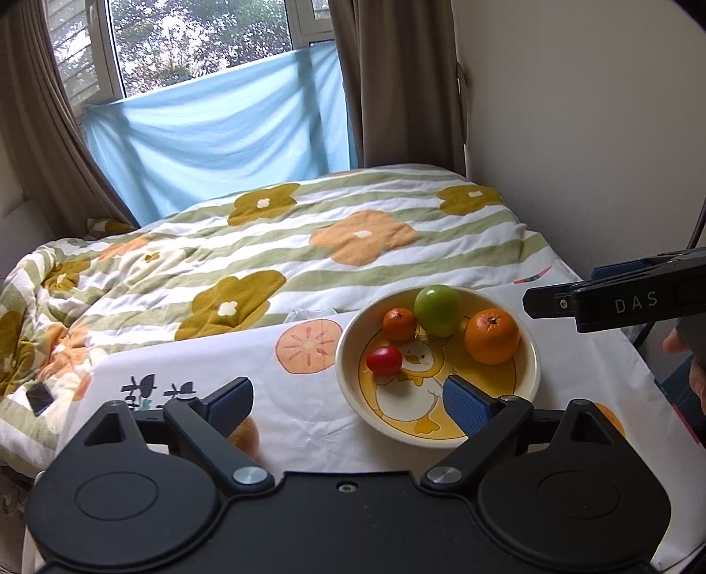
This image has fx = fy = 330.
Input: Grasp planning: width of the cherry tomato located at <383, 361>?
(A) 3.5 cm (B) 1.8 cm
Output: (A)
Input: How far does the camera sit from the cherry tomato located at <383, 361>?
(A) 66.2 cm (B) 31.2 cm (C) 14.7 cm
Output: (B)
